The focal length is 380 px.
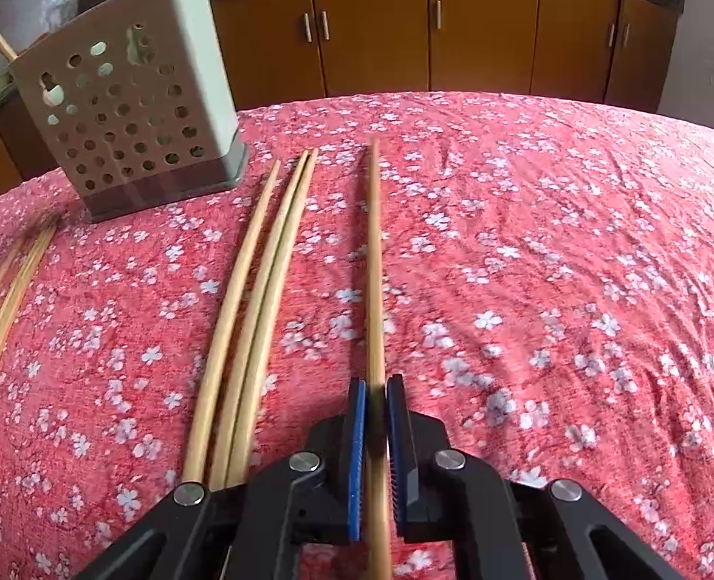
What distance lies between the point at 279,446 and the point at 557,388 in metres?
0.102

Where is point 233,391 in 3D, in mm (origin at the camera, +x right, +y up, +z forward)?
(-46, -37, 130)

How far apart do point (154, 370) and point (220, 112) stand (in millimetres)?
153

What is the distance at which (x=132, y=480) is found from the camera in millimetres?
112

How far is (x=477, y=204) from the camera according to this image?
19.2 centimetres

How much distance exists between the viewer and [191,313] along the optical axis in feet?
0.532

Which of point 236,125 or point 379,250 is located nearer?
point 379,250

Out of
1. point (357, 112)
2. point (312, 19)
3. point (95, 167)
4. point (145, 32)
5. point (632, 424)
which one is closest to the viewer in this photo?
point (632, 424)

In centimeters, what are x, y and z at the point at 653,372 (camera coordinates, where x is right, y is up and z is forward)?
(12.2, -3.4, 11.6)

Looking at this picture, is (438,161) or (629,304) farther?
(438,161)

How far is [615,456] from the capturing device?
100 mm

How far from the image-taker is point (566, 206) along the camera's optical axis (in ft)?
0.618

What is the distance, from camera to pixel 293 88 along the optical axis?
1.181 metres

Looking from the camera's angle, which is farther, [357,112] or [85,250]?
[357,112]

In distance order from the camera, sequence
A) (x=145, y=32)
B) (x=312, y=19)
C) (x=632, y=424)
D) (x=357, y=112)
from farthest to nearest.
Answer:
(x=312, y=19) → (x=357, y=112) → (x=145, y=32) → (x=632, y=424)

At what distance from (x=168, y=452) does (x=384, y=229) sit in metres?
0.141

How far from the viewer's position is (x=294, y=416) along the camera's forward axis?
127 mm

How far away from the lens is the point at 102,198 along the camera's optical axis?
0.216m

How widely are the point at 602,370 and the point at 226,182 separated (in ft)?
0.751

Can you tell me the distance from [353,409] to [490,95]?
12.37 inches

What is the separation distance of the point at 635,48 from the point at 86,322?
184.4 centimetres

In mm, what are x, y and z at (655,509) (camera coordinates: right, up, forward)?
(103, -77, 82)

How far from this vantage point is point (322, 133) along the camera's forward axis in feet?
0.853
